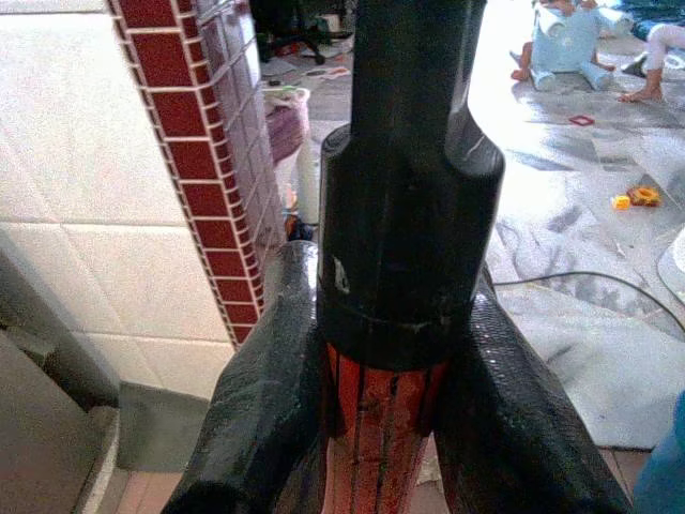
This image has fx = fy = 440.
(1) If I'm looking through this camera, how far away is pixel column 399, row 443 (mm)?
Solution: Relative to the camera, pixel column 399, row 443 sits at a depth of 75 mm.
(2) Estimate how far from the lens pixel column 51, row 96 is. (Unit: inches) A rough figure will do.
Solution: The range from the camera to pixel column 51, row 96 is 17 in.
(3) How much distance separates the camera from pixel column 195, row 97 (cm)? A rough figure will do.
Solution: Pixel column 195, row 97 has a depth from the camera of 40 cm.
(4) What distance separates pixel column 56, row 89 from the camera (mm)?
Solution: Looking through the camera, pixel column 56, row 89 is about 430 mm away.
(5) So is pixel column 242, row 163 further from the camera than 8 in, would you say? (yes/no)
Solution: Yes.
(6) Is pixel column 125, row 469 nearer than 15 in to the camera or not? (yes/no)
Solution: No.
